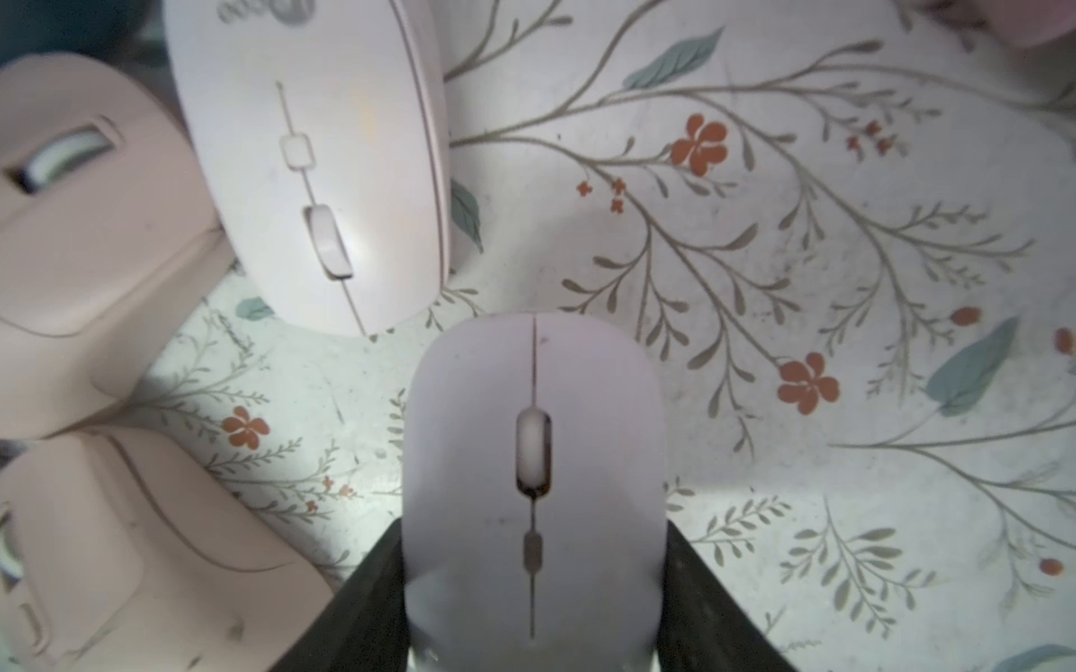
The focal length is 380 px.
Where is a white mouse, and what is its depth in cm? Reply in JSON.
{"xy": [311, 89], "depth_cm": 8.2}
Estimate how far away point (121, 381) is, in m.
0.112
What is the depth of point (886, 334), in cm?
11.6
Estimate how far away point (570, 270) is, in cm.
11.6
